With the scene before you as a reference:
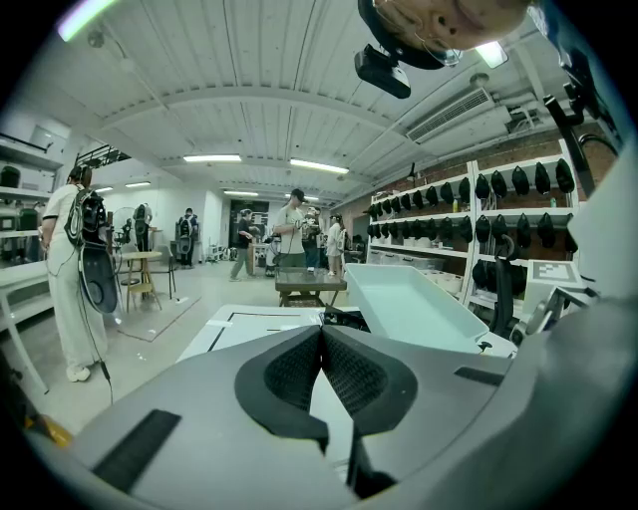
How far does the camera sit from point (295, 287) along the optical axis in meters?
1.255

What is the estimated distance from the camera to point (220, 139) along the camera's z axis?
2491 millimetres

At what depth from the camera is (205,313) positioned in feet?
5.742

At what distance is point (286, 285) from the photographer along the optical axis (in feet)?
4.077

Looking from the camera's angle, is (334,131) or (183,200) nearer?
(334,131)

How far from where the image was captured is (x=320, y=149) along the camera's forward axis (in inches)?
120.14

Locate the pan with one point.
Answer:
(410, 305)

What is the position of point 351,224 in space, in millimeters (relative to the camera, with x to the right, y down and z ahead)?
(1120, -943, 4996)

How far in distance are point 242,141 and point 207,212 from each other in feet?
9.795

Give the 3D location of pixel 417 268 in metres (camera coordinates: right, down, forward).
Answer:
(1.367, 0.225, 1.862)

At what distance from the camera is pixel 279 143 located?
286.1 cm

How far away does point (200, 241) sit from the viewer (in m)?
4.354

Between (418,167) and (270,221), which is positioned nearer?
(418,167)

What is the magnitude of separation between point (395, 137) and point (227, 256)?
21.109 ft

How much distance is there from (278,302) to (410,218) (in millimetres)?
2530

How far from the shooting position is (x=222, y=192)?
5.080 m

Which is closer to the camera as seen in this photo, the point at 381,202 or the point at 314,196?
the point at 381,202

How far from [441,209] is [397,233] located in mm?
810
